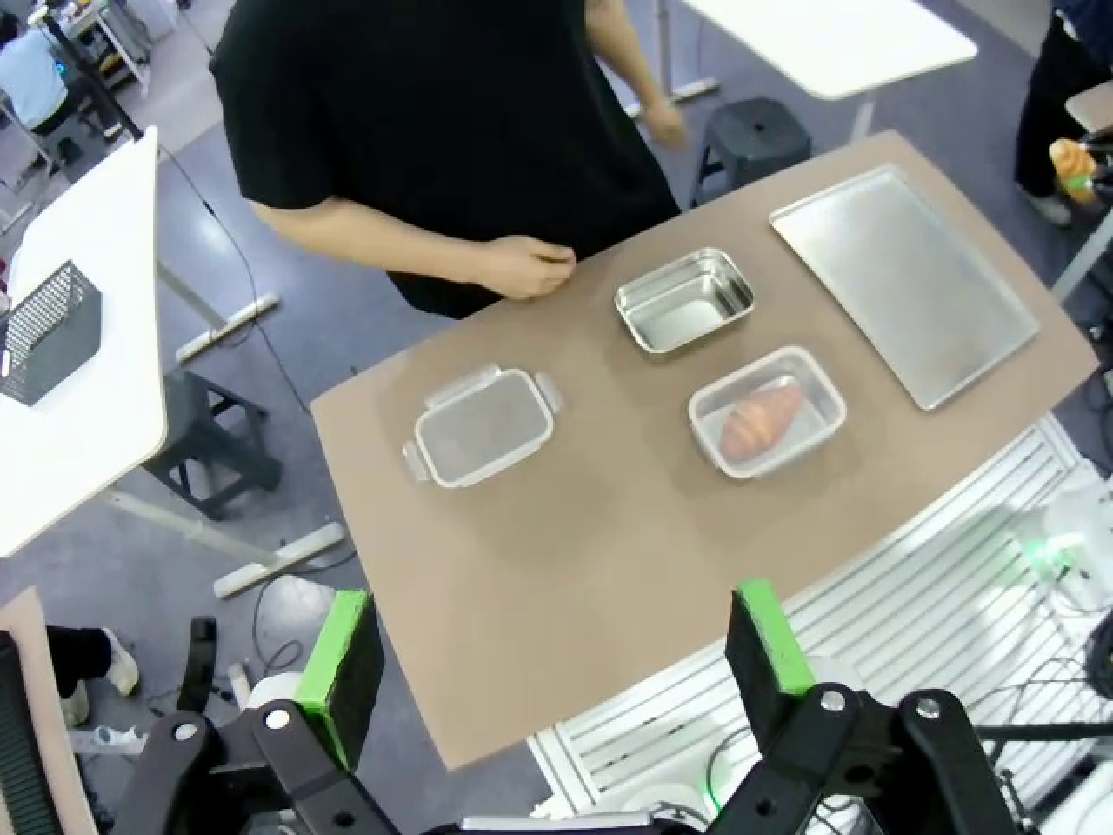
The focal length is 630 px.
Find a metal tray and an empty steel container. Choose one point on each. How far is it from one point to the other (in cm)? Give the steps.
Metal tray: pixel (908, 280), depth ~ 88.7 cm
Empty steel container: pixel (682, 301), depth ~ 93.0 cm
Difference in the image plane ~ 37.7 cm
Depth difference = 93.0 - 88.7 = 4.3 cm
Total distance = sqrt(difference in the image plane**2 + depth difference**2) = sqrt(37.7**2 + 4.3**2) = 37.9 cm
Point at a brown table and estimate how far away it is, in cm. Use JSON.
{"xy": [574, 576], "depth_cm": 79.4}
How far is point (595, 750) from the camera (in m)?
0.828
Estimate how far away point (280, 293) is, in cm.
226.4
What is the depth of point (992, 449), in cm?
76.1
